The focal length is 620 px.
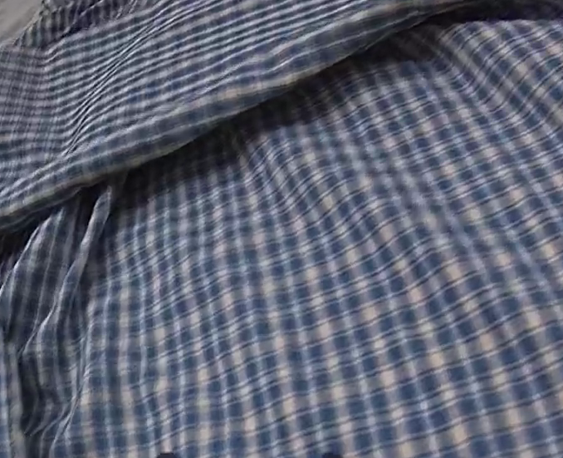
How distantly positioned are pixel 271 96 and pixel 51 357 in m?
0.149

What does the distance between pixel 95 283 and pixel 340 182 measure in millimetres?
118

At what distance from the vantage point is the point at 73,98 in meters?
0.366

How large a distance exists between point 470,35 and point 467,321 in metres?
0.136

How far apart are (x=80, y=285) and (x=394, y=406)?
16.0 centimetres

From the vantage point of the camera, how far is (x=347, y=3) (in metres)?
0.294

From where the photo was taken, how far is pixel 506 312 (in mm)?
183

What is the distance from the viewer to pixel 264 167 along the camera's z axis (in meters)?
0.275

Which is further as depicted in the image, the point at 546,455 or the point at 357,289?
the point at 357,289

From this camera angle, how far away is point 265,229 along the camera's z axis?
253 mm

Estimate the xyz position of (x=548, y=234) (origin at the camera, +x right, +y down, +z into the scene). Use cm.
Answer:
(9.0, 0.0, 19.5)

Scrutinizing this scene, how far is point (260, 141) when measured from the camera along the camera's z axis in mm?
283

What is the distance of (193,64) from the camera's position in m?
0.318

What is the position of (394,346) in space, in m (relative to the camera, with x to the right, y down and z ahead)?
(0.037, 0.037, 0.195)

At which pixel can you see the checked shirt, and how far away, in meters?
[405, 278], 0.208 meters

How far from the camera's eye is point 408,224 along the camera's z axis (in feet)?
0.726

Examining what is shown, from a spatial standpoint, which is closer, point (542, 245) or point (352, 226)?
point (542, 245)
